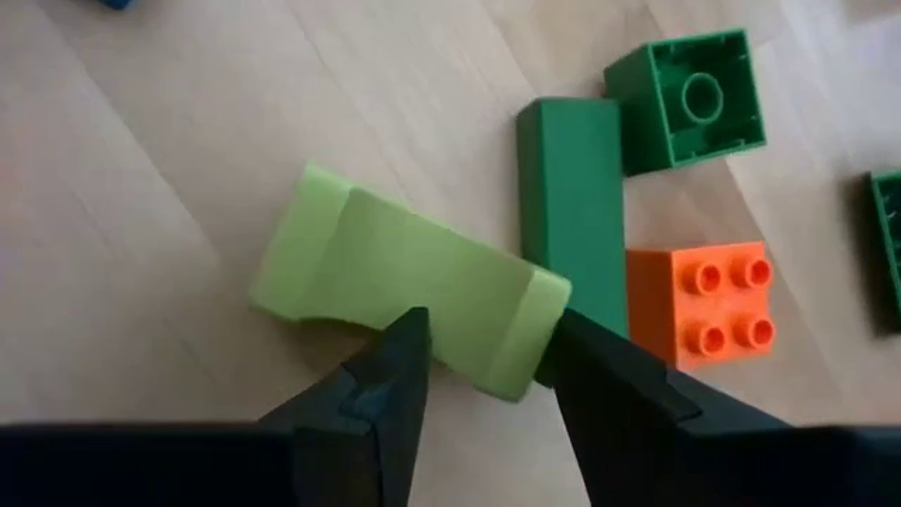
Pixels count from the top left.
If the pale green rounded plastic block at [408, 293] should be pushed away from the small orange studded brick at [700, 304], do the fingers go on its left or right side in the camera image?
Right
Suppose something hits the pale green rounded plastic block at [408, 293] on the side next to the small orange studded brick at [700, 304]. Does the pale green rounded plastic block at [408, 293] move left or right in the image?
Left
